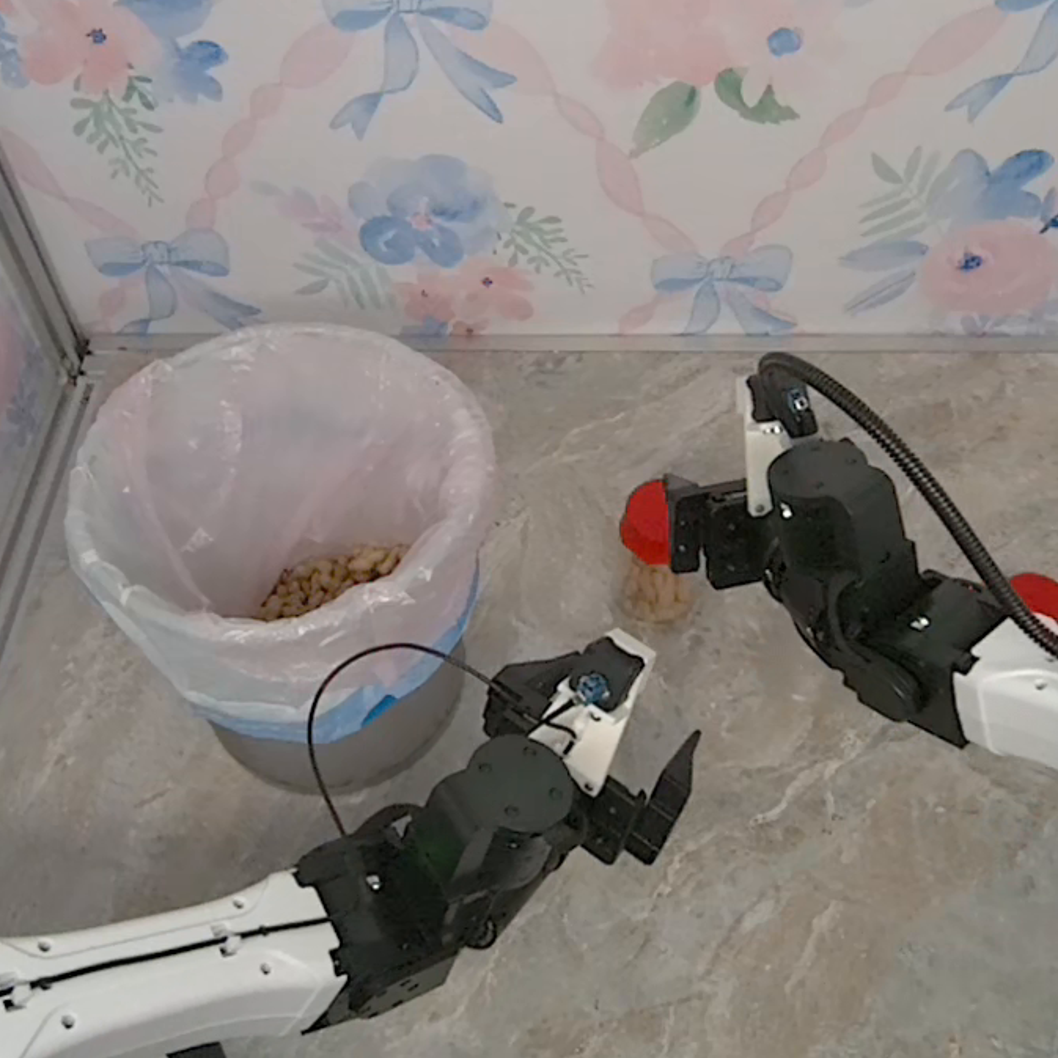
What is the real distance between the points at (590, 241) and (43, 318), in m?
0.565
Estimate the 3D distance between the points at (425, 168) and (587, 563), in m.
0.400
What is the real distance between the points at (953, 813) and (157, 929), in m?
0.630
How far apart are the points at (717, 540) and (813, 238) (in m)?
0.513
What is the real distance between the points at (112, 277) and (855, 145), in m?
0.748
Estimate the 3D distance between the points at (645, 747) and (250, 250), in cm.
62.7
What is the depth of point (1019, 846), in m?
0.903
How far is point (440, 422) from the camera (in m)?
0.805
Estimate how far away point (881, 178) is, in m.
1.116
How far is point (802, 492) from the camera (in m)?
0.646
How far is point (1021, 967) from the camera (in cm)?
84.9
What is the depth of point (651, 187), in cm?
112.7
